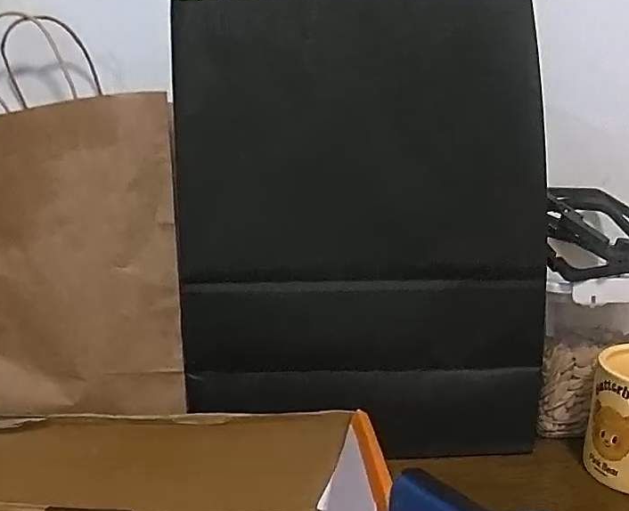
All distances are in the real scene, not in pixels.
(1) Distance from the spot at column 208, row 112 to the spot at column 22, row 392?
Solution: 27.3cm
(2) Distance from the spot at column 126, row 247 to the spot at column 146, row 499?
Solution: 19.7cm
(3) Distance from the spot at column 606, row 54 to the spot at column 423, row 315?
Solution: 30.2cm
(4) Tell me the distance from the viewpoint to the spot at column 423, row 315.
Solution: 44.6cm
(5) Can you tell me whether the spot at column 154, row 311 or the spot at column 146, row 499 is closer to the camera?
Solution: The spot at column 146, row 499
